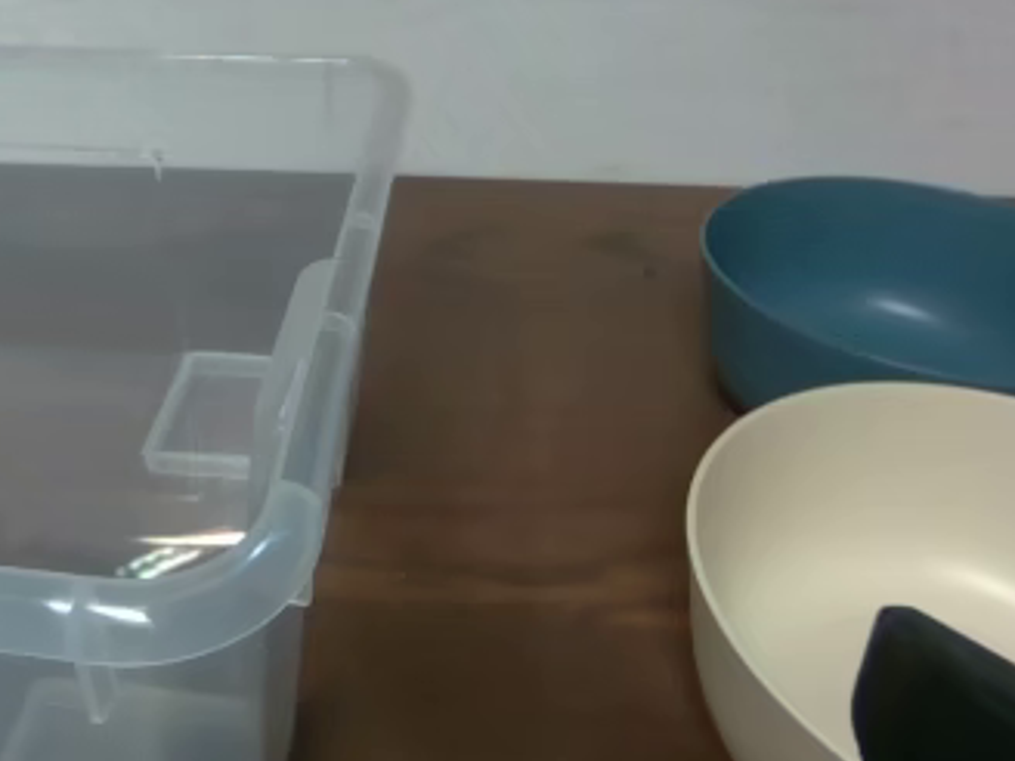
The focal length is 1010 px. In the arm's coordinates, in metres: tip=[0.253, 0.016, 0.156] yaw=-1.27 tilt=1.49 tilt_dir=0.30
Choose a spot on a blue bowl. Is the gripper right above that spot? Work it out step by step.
Blue bowl: at (883, 283)
Spot straight below the gripper: below the image
Offset right in the image ≈ 0.234 m
Offset up in the image ≈ 0.348 m
Image right, in the arm's axes = (cos(yaw), sin(yaw)) = (cos(-1.27), sin(-1.27)) = (0.296, -0.955)
Image up, in the arm's axes = (-sin(yaw), cos(yaw)) = (0.955, 0.296)
Move = offset right * image right + offset up * image up = 0.234 * (0.296, -0.955) + 0.348 * (0.955, 0.296) = (0.402, -0.120) m
Target = tip + move = (0.253, 0.016) + (0.402, -0.120) = (0.655, -0.104) m
Distance to move = sqrt(0.402^2 + (-0.120)^2) = 0.420 m
Lined up (within 0.02 m)? 0.420 >= 0.02, so no
